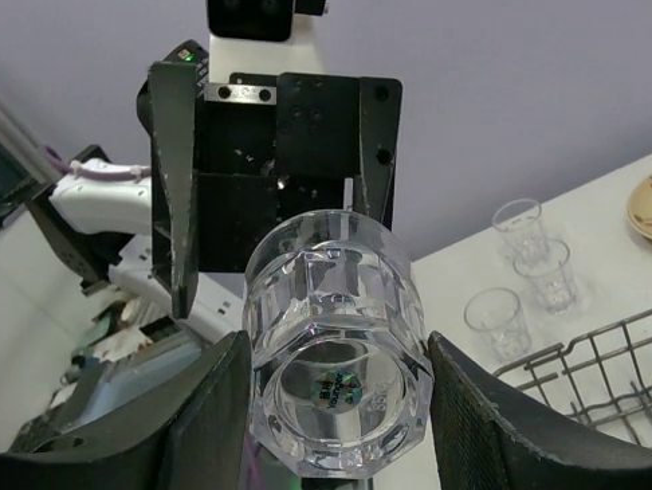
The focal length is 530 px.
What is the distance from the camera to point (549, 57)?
0.703m

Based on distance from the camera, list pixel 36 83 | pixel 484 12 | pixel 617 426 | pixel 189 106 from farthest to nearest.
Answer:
pixel 36 83, pixel 484 12, pixel 617 426, pixel 189 106

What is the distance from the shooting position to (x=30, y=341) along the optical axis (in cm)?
230.5

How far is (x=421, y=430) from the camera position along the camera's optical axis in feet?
0.253

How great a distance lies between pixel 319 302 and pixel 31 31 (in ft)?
2.444

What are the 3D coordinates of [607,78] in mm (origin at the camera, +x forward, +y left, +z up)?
(715, -386, 228)

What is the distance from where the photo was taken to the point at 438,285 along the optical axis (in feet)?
2.502

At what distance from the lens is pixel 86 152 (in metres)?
0.535

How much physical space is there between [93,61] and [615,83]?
0.713 m

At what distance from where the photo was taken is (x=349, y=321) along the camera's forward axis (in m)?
0.129

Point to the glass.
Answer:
[333,336]

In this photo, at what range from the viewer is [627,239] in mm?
638

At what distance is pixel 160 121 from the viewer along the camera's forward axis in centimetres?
23.9

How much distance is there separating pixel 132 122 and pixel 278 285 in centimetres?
69.4

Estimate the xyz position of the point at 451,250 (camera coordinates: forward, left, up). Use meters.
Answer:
(0.807, -0.193, -0.009)

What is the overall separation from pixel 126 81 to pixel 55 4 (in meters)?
0.119

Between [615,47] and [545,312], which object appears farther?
[615,47]

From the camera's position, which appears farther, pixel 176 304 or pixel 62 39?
pixel 62 39
